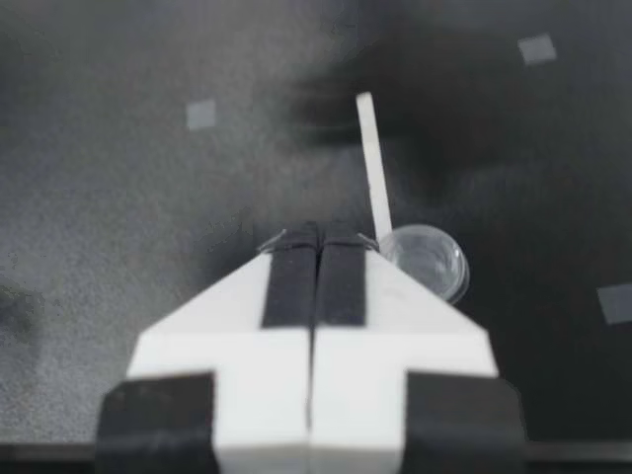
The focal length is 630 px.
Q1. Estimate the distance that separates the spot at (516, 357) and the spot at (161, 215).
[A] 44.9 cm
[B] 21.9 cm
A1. B

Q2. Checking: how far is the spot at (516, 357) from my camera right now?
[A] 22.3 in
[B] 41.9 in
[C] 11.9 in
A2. C

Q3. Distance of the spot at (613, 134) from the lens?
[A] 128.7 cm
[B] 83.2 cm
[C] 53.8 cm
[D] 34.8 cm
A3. D

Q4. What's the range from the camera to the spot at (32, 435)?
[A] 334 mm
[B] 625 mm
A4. A

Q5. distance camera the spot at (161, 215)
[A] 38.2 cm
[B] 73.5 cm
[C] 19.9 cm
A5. A

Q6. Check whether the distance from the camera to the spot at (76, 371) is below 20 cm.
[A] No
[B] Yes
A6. A

